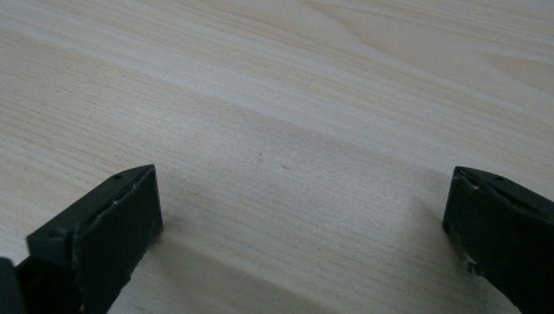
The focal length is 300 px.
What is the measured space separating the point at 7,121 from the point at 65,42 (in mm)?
45

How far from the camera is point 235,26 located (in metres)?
0.140

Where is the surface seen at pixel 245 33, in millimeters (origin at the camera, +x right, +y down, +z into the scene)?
(-15, -58, 138)

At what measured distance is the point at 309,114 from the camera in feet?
0.384

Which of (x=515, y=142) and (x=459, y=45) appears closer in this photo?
(x=515, y=142)

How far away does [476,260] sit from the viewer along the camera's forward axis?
0.074 meters

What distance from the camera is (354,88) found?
0.123m

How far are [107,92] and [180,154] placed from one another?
0.046 meters

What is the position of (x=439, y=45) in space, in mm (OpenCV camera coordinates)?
(74, -51, 134)

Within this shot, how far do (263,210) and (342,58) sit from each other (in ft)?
0.251

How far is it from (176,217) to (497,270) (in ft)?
0.297

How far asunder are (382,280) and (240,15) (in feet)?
0.426

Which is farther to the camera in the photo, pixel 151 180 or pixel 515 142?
pixel 515 142

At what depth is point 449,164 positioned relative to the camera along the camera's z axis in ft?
0.351

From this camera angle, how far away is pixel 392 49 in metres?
0.133

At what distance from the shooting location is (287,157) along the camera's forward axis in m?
0.108

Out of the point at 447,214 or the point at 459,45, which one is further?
the point at 459,45

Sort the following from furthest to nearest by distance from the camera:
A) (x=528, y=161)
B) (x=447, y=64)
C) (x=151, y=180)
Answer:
(x=447, y=64)
(x=528, y=161)
(x=151, y=180)

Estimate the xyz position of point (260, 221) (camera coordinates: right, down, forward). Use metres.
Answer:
(-0.005, 0.021, 0.098)

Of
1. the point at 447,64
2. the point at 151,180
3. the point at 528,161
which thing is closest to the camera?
the point at 151,180

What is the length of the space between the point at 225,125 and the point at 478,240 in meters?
0.088

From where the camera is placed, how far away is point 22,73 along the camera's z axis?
12.7cm

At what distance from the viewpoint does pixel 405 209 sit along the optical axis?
0.327 feet
